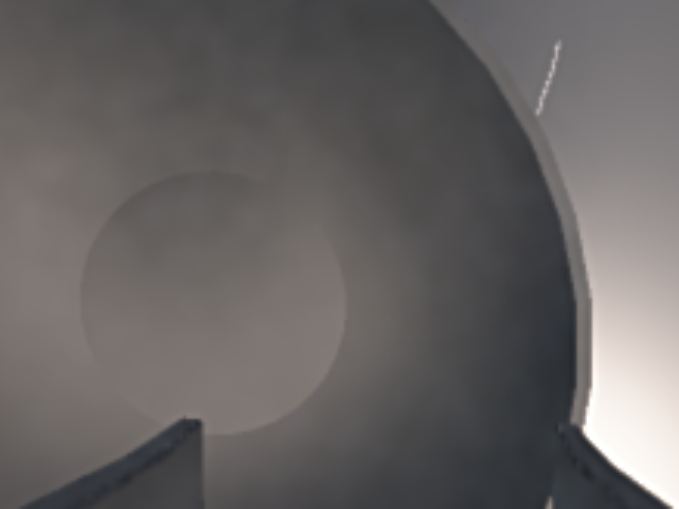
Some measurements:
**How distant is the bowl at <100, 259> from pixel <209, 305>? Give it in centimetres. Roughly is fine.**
Approximately 3 centimetres.

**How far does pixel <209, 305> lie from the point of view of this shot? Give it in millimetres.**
Estimated at 215 millimetres.

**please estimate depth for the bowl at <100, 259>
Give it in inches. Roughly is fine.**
Depth: 9 inches.

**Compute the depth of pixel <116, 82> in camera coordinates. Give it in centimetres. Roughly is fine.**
Roughly 20 centimetres from the viewpoint.

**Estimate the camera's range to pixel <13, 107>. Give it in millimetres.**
Around 199 millimetres.

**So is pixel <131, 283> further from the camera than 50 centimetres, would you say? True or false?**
false

